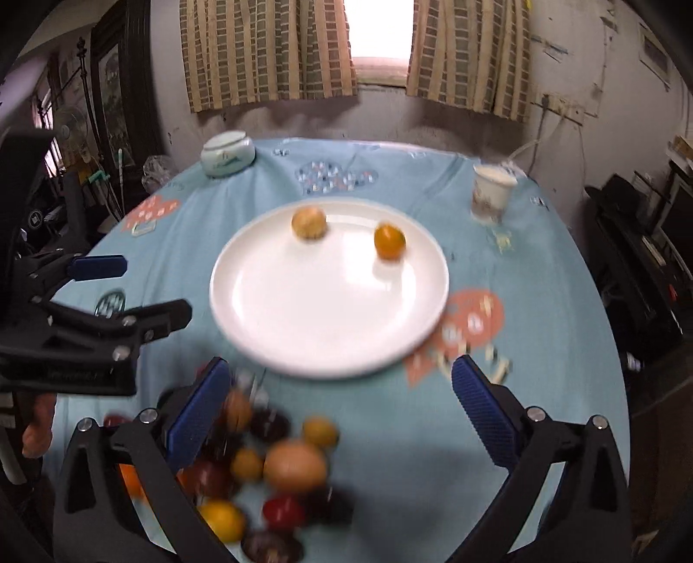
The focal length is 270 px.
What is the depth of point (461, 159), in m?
0.532
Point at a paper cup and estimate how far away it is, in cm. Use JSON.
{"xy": [494, 184], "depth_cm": 32.3}
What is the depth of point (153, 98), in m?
1.002
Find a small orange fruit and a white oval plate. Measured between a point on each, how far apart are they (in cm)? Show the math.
Small orange fruit: pixel (390, 243), depth: about 29.9 cm
White oval plate: pixel (321, 309), depth: about 27.2 cm
Difference across the image: about 10.6 cm
Depth difference = 29.9 - 27.2 = 2.7 cm
Straight-line distance = sqrt(difference across the image^2 + depth difference^2) = sqrt(10.6^2 + 2.7^2) = 10.9 cm
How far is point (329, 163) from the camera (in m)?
0.534
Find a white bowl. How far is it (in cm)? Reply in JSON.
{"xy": [227, 153], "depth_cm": 50.6}
